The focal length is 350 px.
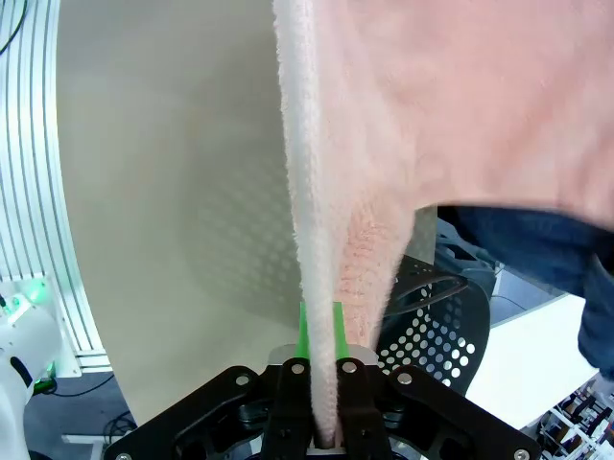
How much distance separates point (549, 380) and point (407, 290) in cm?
110.0

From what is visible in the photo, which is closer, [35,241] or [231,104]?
[231,104]

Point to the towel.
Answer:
(321, 317)

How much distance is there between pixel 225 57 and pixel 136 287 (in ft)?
1.180

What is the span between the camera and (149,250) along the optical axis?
0.469 m

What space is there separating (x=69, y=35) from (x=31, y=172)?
28.7cm

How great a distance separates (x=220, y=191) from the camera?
0.477 meters

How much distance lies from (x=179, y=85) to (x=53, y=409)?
200.5 centimetres

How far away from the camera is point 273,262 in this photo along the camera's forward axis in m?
0.530

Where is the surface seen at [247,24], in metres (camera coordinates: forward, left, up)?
(0.418, 0.085, 0.298)

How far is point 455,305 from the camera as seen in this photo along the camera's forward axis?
50.1 cm

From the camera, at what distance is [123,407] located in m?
1.527

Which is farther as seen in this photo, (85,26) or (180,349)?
(180,349)

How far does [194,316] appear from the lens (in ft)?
1.697

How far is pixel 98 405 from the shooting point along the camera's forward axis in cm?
148.4

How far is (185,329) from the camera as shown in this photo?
519 mm

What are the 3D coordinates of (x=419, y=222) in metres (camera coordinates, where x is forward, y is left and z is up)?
(0.585, -0.195, 0.025)

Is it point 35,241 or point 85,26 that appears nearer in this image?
point 85,26
